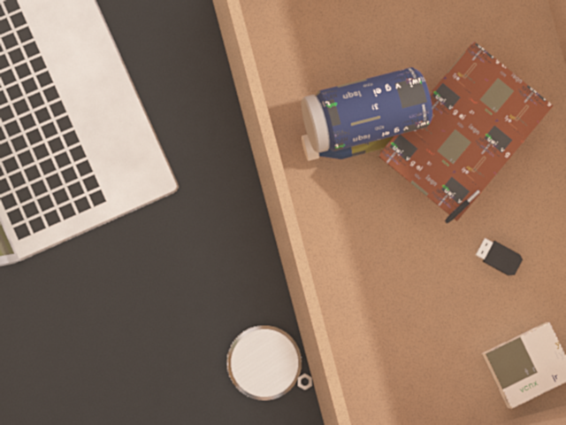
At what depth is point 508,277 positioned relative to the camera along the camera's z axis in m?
1.931

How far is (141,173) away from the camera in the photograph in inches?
75.03

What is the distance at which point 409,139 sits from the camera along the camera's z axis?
1878 mm

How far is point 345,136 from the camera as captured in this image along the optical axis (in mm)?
1810

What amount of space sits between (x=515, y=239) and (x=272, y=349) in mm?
317

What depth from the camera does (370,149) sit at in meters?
1.898

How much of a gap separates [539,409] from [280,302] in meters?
0.328

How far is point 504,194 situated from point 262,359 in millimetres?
349

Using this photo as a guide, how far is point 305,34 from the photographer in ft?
6.356

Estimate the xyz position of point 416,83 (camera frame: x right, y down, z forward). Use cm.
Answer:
(14.9, -14.3, 181.5)

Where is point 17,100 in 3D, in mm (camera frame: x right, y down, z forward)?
(-309, -130, 1903)

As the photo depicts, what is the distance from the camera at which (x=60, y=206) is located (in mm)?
1898

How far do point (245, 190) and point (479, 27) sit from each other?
341 mm

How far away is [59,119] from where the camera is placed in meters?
1.904
